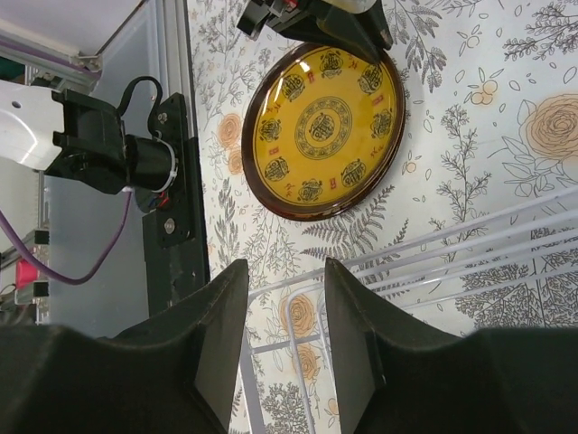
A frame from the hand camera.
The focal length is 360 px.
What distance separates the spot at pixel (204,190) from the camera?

0.418 m, roughly.

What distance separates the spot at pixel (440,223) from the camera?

0.248 m, roughly.

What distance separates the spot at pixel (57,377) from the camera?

0.034 m, roughly.

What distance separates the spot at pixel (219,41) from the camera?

0.425 m, roughly.

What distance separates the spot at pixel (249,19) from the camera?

0.224 m, roughly.

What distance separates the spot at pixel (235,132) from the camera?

0.393 m, roughly.

